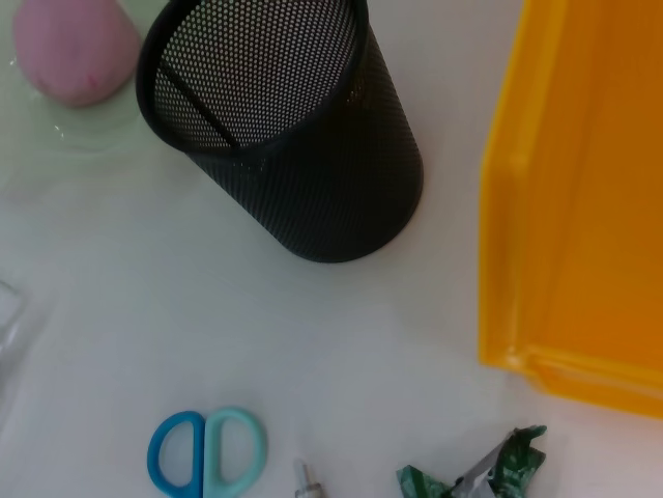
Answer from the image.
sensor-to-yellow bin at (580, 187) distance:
10 inches
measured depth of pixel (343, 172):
9 inches
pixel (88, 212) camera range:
13 inches
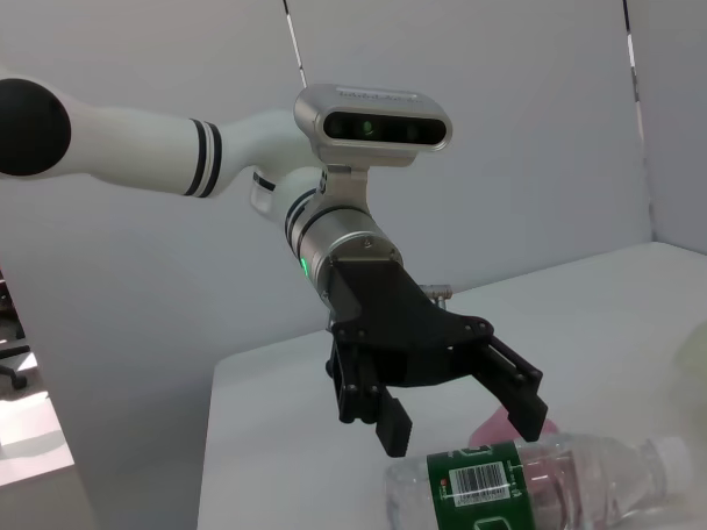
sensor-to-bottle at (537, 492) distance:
16 inches
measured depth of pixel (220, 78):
32 inches
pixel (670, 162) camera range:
33 inches
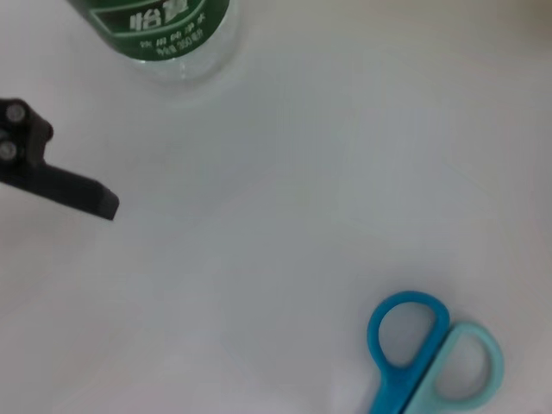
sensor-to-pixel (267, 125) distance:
9 inches
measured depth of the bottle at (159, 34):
7 inches
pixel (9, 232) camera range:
9 inches
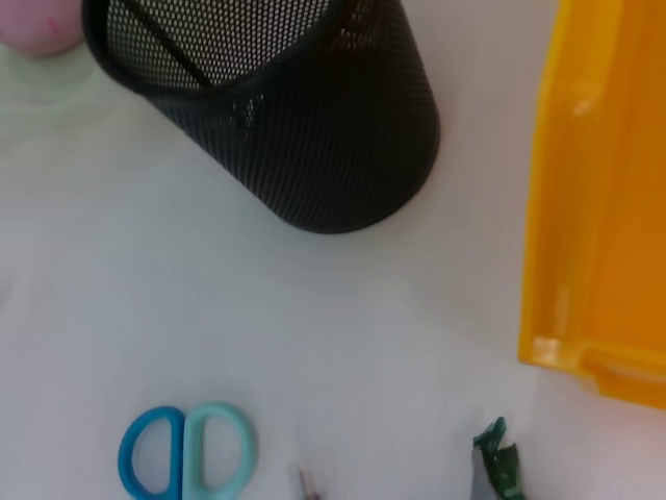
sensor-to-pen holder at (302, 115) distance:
6 inches
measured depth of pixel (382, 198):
9 inches
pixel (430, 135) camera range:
9 inches
